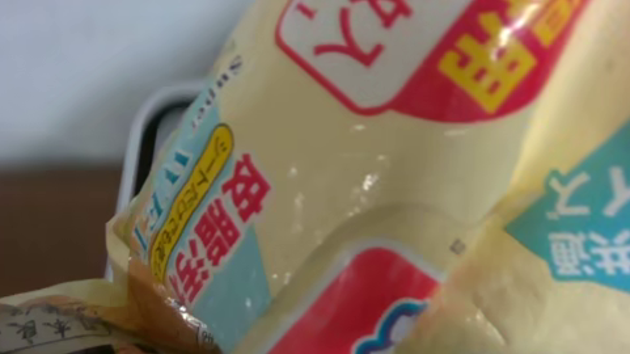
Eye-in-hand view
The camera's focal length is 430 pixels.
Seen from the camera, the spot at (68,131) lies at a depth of 11 inches.
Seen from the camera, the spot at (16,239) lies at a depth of 10 inches.
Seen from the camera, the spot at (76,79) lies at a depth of 9 inches.
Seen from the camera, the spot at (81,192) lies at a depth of 10 inches.
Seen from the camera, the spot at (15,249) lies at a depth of 10 inches.
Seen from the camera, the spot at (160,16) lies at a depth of 8 inches.
